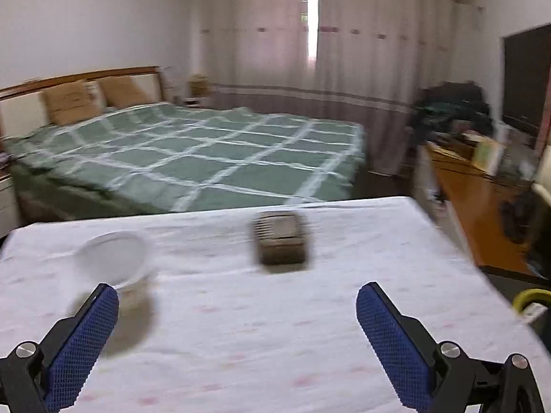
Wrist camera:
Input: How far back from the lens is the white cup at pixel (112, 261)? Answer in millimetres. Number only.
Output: 288
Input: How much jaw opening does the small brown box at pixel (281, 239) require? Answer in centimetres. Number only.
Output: 6.4
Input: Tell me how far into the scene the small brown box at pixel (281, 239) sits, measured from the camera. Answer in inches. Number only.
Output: 13.3
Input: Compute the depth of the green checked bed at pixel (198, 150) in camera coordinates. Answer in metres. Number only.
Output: 1.429
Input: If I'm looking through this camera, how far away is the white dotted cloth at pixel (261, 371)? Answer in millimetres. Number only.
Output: 213
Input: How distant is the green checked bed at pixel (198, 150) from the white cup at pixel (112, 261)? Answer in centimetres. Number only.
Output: 119.0
